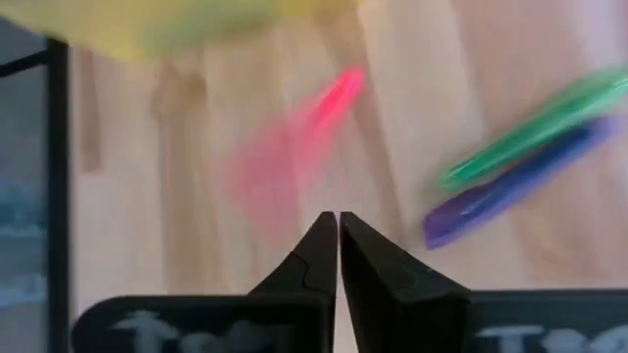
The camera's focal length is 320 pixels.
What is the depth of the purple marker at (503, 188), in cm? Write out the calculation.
Actual size ≈ 9.0 cm
Edges: (424, 235), (616, 123)
Size in pixels = √((616 − 424)² + (235 − 123)²) = 222 px
Distance from the camera = focal length × actual size ÷ size in pixels = 320 × 9.0 ÷ 222 = 13.0 cm
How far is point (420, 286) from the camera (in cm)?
6.1
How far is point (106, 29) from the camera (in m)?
0.161
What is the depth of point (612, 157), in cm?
12.8
